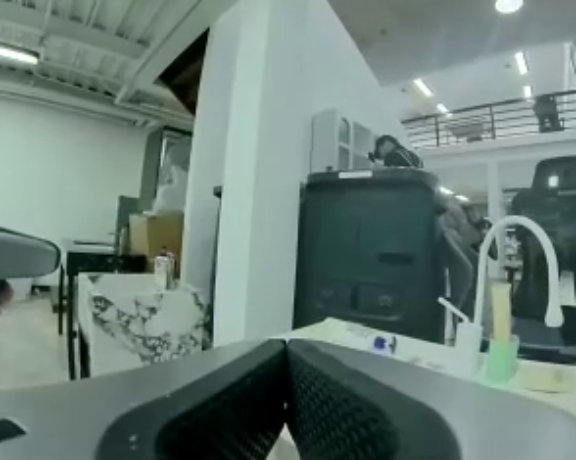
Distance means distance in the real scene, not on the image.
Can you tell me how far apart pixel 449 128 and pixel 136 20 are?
246.36 inches

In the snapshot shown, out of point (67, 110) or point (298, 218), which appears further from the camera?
point (67, 110)

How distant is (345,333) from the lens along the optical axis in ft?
2.84

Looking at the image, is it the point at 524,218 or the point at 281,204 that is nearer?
the point at 524,218

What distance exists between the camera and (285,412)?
0.352 feet

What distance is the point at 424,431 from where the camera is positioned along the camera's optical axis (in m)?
0.06

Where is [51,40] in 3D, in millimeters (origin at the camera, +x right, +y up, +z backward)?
(-2437, 1872, -2166)

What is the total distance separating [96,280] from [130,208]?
2.93 meters

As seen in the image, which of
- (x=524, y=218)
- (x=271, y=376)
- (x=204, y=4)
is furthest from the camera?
(x=204, y=4)

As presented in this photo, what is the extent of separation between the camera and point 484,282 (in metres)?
0.59

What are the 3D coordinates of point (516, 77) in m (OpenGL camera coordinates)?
(4.774, 3.044, -4.734)

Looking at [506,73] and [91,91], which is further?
[506,73]

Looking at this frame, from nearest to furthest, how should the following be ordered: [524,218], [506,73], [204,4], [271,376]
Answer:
[271,376] < [524,218] < [204,4] < [506,73]

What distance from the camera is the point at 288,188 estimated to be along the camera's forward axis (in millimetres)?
1185

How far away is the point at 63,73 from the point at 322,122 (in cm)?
353.5

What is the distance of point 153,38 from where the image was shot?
8.243 ft

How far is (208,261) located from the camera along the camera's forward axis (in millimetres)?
1946

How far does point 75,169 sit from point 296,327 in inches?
161.54

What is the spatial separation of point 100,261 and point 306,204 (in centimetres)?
138.5

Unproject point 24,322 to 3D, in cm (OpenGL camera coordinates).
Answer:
(-276.2, -104.9, -249.7)

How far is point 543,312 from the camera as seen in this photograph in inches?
45.95

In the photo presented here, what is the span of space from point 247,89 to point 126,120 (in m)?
3.98

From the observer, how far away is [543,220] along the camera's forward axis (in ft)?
3.74
